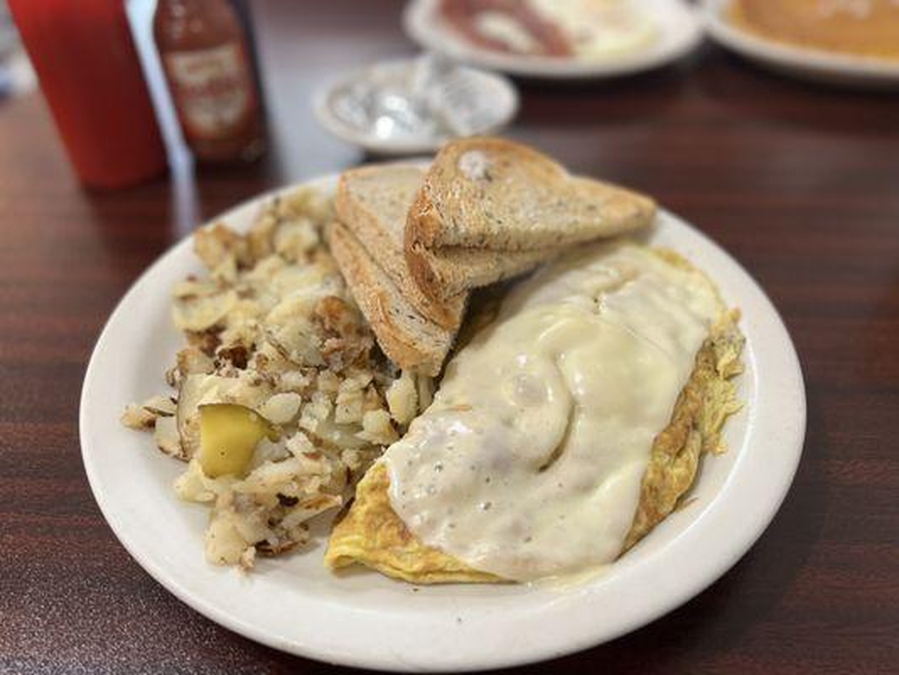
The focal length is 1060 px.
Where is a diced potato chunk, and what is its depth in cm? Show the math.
Location: (228, 437)
Opposite edges: (211, 476), (243, 407)
Apparent size = √((243 − 211)² + (476 − 407)²) = 76 px
Actual size ≈ 2.9 cm
Distance = focal length × actual size / apparent size = 1060 × 2.9 / 76 = 40.4 cm
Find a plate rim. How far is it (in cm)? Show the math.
Location: (530, 650)
Opposite edges: (100, 508), (783, 498)
Apparent size = √((783 − 100)² + (508 − 498)²) = 683 px
Actual size ≈ 23.4 cm
Distance = focal length × actual size / apparent size = 1060 × 23.4 / 683 = 36.3 cm
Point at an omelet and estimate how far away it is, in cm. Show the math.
Location: (576, 434)
Opposite edges: (329, 566), (717, 296)
Apparent size = √((717 − 329)² + (566 − 296)²) = 473 px
Actual size ≈ 18.3 cm
Distance = focal length × actual size / apparent size = 1060 × 18.3 / 473 = 41.0 cm
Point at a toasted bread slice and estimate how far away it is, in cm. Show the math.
Location: (506, 215)
Opposite edges: (405, 232), (651, 199)
Apparent size = √((651 − 405)² + (232 − 199)²) = 248 px
Actual size ≈ 11.6 cm
Distance = focal length × actual size / apparent size = 1060 × 11.6 / 248 = 49.6 cm
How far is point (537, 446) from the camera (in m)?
0.402
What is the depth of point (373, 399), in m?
0.432
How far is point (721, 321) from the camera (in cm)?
47.1
